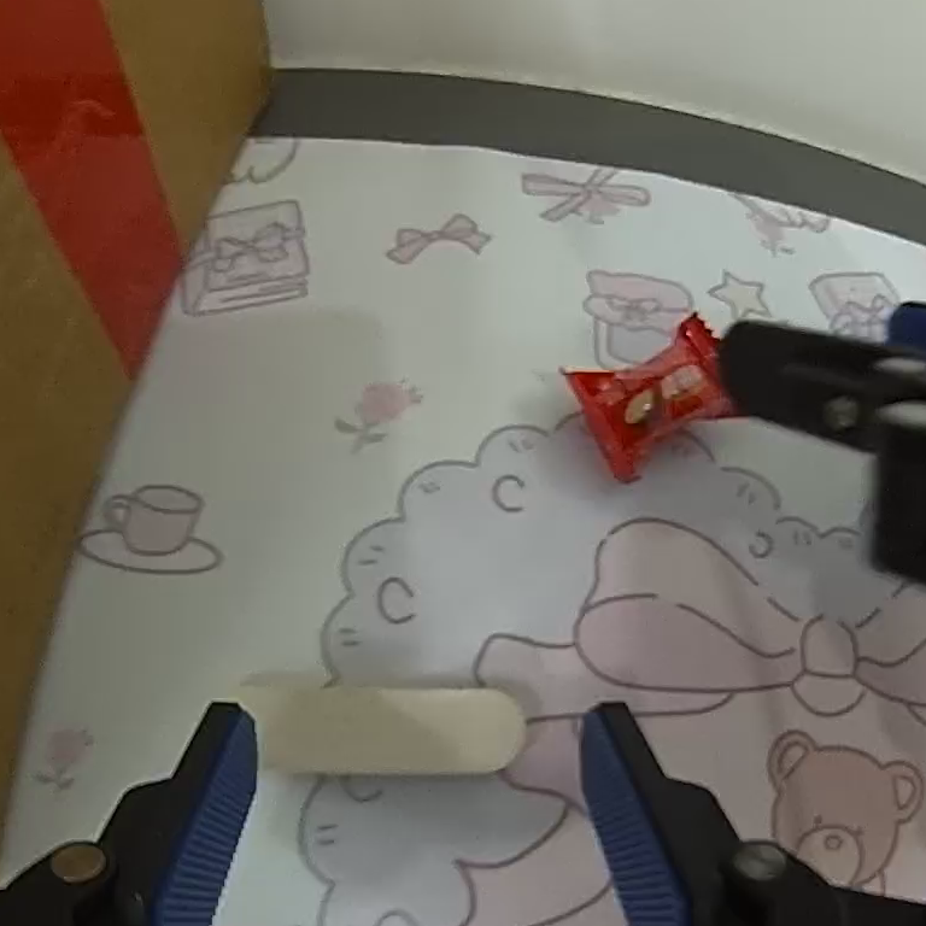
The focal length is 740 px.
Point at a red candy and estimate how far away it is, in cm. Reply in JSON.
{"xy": [639, 405], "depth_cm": 16.4}
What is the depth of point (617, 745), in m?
0.102
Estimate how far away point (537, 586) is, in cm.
16.1
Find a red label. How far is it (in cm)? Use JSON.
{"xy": [36, 47], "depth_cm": 10.0}
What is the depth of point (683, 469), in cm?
17.3
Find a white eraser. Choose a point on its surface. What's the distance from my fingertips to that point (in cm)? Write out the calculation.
Where the fingertips would meet: pixel (417, 718), depth: about 13.1 cm
White eraser: pixel (311, 727), depth: about 14.5 cm
Forward = object depth - fingertip depth = 14.5 - 13.1 = 1.4 cm
Right of the fingertips: about -2.2 cm
Down from the fingertips: about 0.6 cm
Straight-line distance = sqrt(forward^2 + right^2 + down^2) = sqrt(1.4^2 + (-2.2)^2 + 0.6^2) = 2.7 cm
